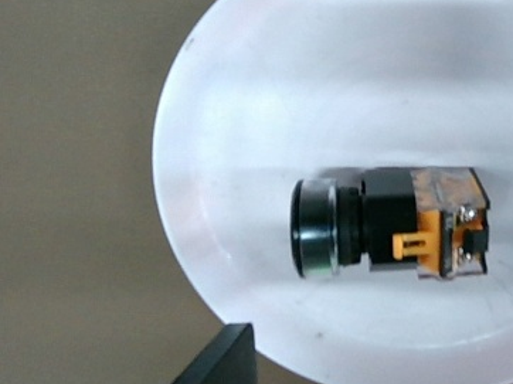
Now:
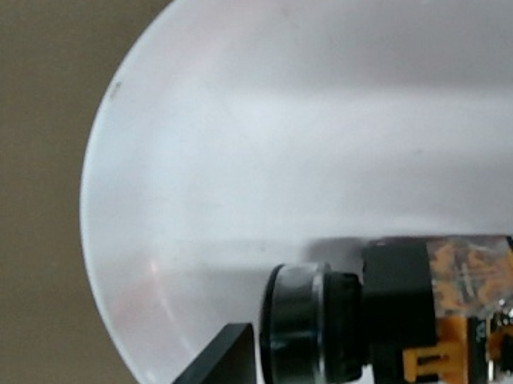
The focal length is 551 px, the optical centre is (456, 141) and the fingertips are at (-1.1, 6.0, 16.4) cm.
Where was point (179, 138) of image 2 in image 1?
[226, 87]
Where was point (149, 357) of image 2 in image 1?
[195, 258]
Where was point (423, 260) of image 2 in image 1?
[407, 178]
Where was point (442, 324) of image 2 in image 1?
[421, 217]
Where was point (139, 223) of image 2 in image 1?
[192, 152]
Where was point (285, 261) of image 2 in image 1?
[305, 178]
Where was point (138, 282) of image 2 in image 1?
[189, 199]
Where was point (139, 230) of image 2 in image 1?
[192, 157]
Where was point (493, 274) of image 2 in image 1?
[459, 188]
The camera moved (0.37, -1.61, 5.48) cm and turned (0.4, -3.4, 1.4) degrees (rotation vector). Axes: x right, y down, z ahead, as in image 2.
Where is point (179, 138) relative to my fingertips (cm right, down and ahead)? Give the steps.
In image 1: (226, 87)
Lens distortion: small
Corrected for the turn = (226, 87) rotated by (-0.4, 3.4, -1.4) degrees = (262, 97)
Shift in x = 262 - 179 = 83 px
Pixels from centre = 262 - 456 = -194 px
Depth = (focal length * move right - pixels from centre * move ahead) / shift = (551 * 0.37 - (-194) * 5.48) / 83 = (203.87 - (-1063.12)) / 83 = 1266.99 / 83 = 15.3 cm
Right of the camera = (x - centre x) * depth / focal length = (179 - 456) * 15.3 / 551 = -7.7 cm
Down from the camera = (y - centre y) * depth / focal length = (138 - 141) * 15.3 / 551 = -0.1 cm
Offset = (right, down, depth) - fingertips = (-7.7, -0.1, 15.3) - (-1.1, 6.0, 16.4) = (-6.6, -6.1, -1.1) cm
If I closed now, would that point be between the fingertips? no
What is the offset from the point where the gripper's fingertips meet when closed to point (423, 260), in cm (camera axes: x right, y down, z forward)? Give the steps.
In image 1: (407, 178)
Lens distortion: small
Corrected for the turn = (407, 178) rotated by (-0.4, 3.4, -1.4) degrees = (441, 183)
Shift in y = 183 - 260 = -77 px
Pixels from centre = 183 - 141 = 42 px
Depth = (focal length * move down - pixels from centre * move ahead) / shift = (551 * (-1.61) - 42 * 5.48) / (-77) = (-887.11 - 230.16) / (-77) = -1117.27 / (-77) = 14.5 cm
Right of the camera = (x - centre x) * depth / focal length = (423 - 456) * 14.5 / 551 = -0.9 cm
Down from the camera = (y - centre y) * depth / focal length = (260 - 141) * 14.5 / 551 = 3.1 cm
Offset = (right, down, depth) - fingertips = (-0.9, 3.1, 14.5) - (-1.1, 6.0, 16.4) = (0.2, -2.9, -1.9) cm
If I closed now, would that point be between the fingertips? no
